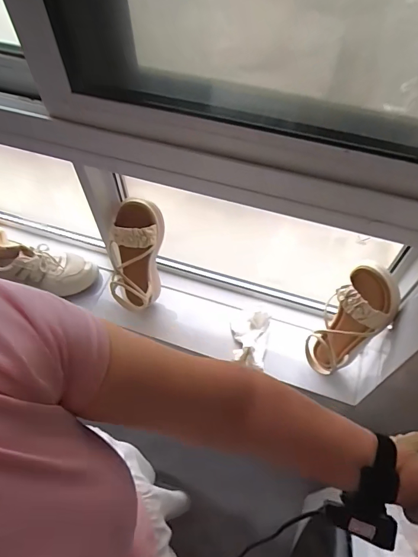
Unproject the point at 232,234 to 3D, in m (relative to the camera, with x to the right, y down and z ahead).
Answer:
(0.068, -0.125, 1.121)

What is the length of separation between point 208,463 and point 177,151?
105.8 cm

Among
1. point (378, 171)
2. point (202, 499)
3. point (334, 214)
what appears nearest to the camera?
point (378, 171)

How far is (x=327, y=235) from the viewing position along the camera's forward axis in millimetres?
1030

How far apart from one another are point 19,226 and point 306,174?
2.487 feet

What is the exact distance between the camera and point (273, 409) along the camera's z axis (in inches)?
15.02

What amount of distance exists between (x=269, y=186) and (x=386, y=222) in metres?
0.167

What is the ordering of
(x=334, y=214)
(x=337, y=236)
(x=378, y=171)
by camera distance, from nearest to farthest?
(x=378, y=171)
(x=334, y=214)
(x=337, y=236)

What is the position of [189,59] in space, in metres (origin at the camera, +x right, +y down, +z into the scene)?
(-0.052, -0.574, 1.038)

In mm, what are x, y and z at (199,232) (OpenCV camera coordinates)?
(-28, -131, 1121)

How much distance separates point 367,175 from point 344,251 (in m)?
0.560

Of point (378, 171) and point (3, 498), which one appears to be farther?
point (378, 171)

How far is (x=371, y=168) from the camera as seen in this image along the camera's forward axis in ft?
1.619

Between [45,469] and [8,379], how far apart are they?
6.0 cm

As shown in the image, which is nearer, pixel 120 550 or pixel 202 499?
pixel 120 550

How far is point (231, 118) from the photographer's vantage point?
0.532m

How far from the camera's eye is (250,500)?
123.7 cm

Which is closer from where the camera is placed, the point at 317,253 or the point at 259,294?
the point at 259,294

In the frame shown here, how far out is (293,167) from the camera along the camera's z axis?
1.716ft

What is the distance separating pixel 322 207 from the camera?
1.865 feet

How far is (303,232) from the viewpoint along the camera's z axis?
3.453 feet

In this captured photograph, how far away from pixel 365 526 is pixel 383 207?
378 mm

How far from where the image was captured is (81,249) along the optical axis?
975 mm
